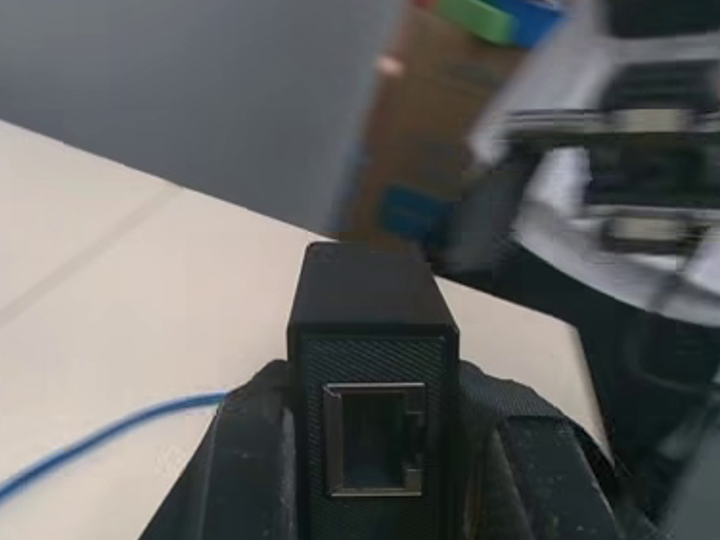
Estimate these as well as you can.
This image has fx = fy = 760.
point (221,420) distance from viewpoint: 8 centimetres
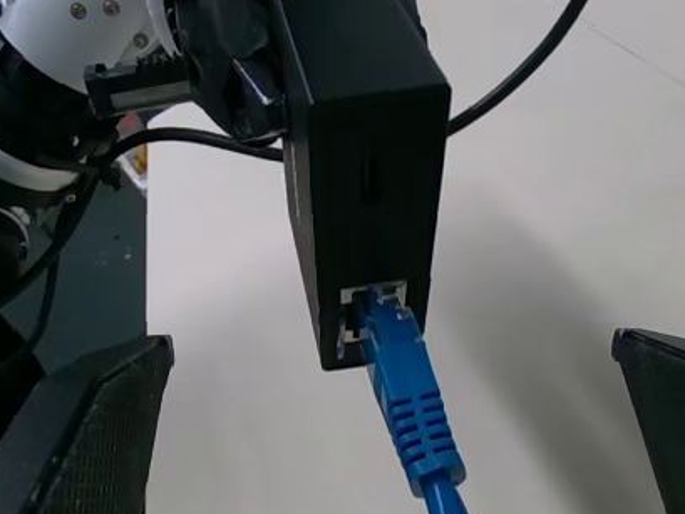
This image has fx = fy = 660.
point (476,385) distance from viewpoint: 31 centimetres
